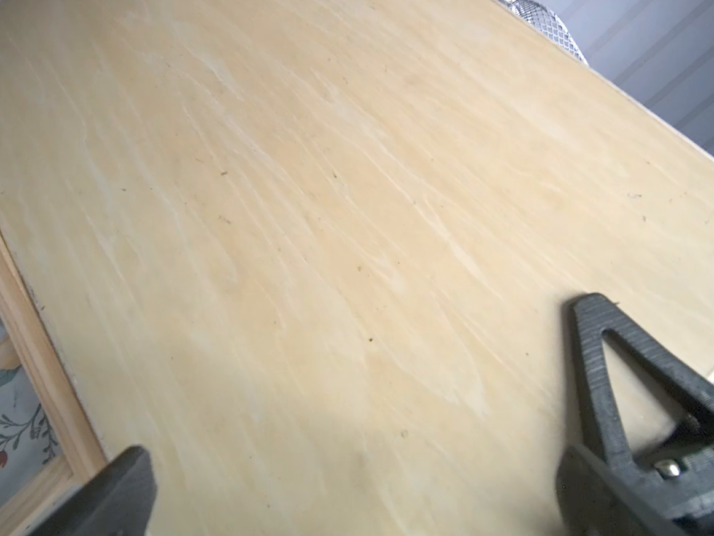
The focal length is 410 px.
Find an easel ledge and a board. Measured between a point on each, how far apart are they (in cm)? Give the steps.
Easel ledge: at (10, 279), depth ≈ 21.9 cm
Board: at (304, 181), depth ≈ 21.1 cm
Gap in the image plane ≈ 16.4 cm
Depth gap = 21.9 − 21.1 = 0.8 cm
Total distance = √(gap in the image plane² + depth gap²) = √(16.4² + 0.8²) = 16.4 cm
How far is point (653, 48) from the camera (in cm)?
52.2
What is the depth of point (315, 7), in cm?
24.9
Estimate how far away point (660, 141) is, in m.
0.197
